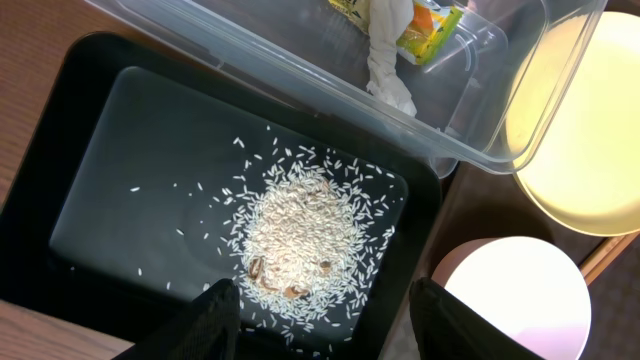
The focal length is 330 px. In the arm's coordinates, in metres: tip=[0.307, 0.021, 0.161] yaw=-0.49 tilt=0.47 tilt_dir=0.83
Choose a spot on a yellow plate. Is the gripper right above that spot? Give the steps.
Yellow plate: at (578, 179)
Spot straight below the gripper: (295, 222)
Error right in the picture ≈ 0.250 m
Error up in the picture ≈ 0.037 m
Picture right, in the arm's axes = (cos(yaw), sin(yaw)) = (cos(-0.49), sin(-0.49)) = (0.882, -0.471)
Picture up, in the arm's axes = (-sin(yaw), cos(yaw)) = (0.471, 0.882)
Move = error right × picture right + error up × picture up = 0.250 × (0.882, -0.471) + 0.037 × (0.471, 0.882) = (0.238, -0.085) m
New position = tip + move = (0.307, 0.021) + (0.238, -0.085) = (0.545, -0.064) m
Length of the move = √(0.238² + (-0.085)²) = 0.253 m
Lined up (within 0.02 m)? 0.253 ≥ 0.02, so no
